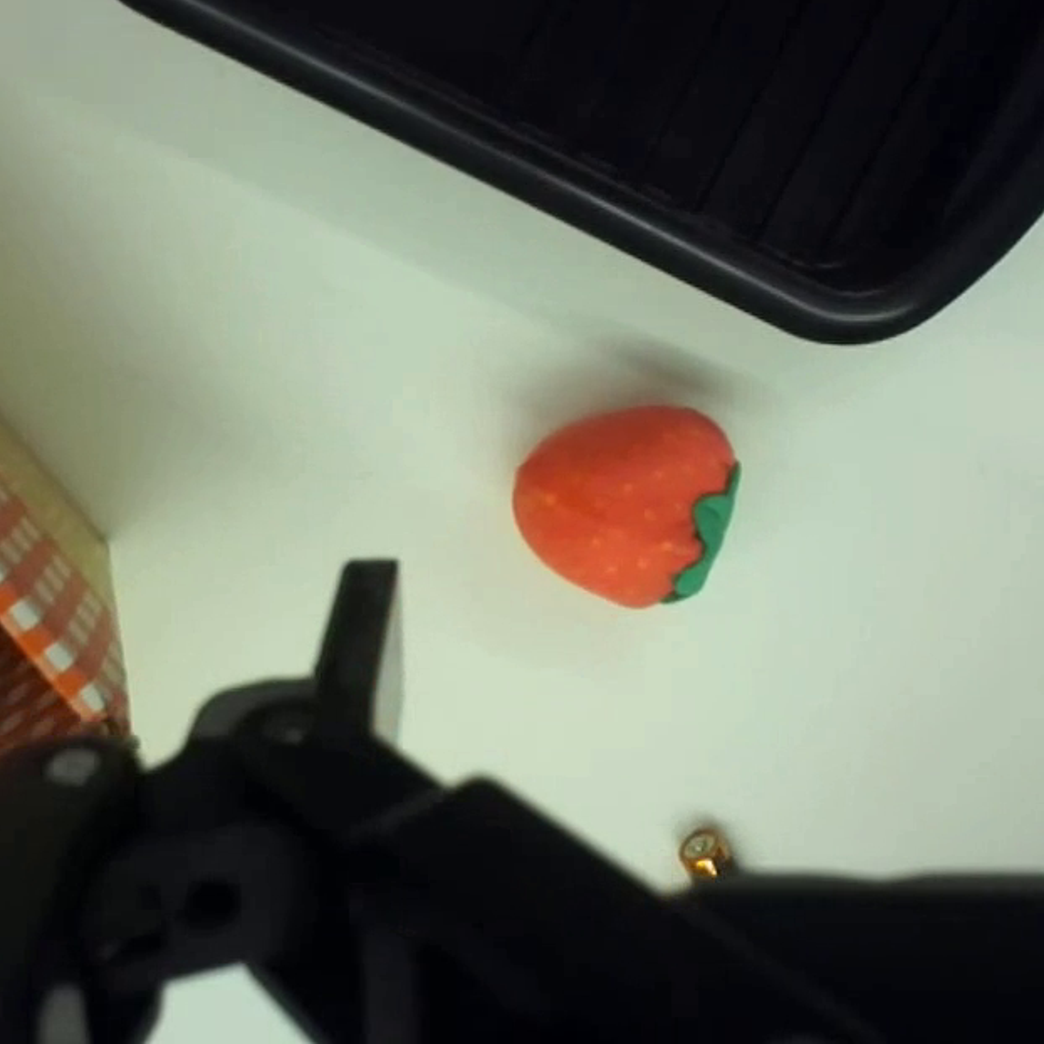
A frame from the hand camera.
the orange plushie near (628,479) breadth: 5 centimetres
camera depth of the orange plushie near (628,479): 29 centimetres
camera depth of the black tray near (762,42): 30 centimetres
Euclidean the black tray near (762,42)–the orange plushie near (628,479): 11 centimetres
